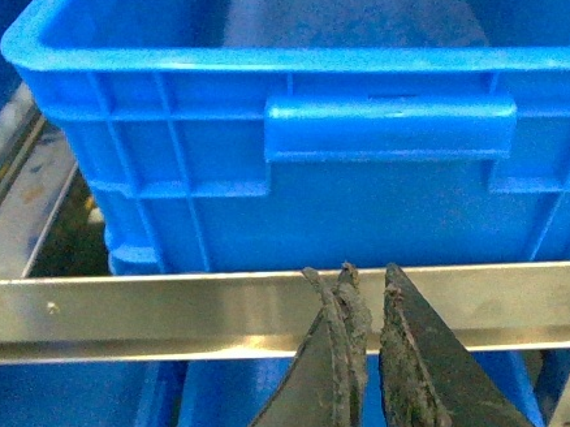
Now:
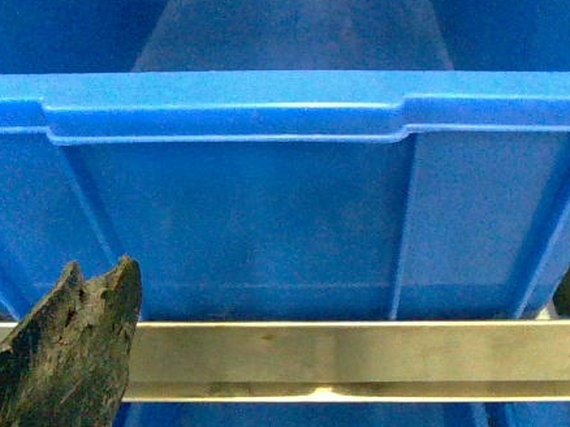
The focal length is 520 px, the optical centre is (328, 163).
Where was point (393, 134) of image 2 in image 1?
moved
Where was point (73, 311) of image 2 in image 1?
on the gripper
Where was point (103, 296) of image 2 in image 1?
on the gripper
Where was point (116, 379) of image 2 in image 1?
on the gripper
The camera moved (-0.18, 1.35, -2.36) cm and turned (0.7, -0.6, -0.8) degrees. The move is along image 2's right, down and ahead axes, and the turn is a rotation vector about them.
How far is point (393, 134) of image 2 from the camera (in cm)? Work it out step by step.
Match in image 1: it moved, so can't triangulate
Depth ≈ 17.0 cm
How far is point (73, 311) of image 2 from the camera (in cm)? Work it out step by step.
Match in image 1: it moves with the camera, so can't triangulate
Depth ≈ 8.1 cm
